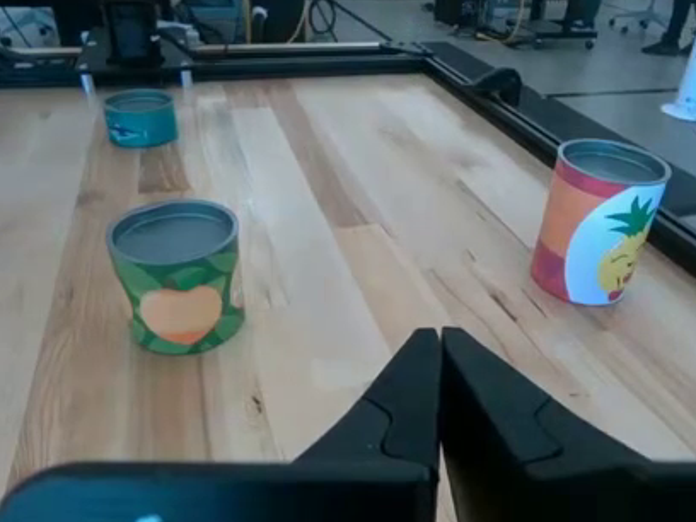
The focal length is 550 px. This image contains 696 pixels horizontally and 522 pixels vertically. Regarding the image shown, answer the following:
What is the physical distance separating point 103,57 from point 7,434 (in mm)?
544

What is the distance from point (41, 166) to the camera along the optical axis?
1.573ft

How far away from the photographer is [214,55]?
741 mm

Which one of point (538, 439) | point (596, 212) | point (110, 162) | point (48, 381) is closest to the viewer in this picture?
point (538, 439)

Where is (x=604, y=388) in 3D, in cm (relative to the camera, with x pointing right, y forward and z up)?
(13.5, 28.1, -6.7)

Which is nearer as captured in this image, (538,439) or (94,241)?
(538,439)

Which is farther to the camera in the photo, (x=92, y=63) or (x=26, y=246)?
(x=92, y=63)

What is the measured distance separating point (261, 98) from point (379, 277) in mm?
375

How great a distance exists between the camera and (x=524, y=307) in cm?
33.6

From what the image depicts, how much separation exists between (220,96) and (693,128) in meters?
3.541

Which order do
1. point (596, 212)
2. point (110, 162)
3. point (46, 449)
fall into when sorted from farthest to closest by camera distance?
point (110, 162) → point (596, 212) → point (46, 449)

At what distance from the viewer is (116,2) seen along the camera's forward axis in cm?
62.4

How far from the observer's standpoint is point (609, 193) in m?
0.305

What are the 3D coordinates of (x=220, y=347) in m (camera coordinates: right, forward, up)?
(-0.068, 0.302, -0.047)

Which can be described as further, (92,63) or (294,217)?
(92,63)

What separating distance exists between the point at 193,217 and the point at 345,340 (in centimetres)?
10.8

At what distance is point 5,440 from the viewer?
24.9 cm

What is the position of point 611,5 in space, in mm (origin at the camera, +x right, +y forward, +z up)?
(2641, 5322, 2553)

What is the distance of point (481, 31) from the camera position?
4774mm

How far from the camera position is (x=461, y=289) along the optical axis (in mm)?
351

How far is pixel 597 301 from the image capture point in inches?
13.43

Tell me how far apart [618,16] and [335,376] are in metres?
5.732

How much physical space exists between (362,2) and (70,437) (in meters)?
5.237
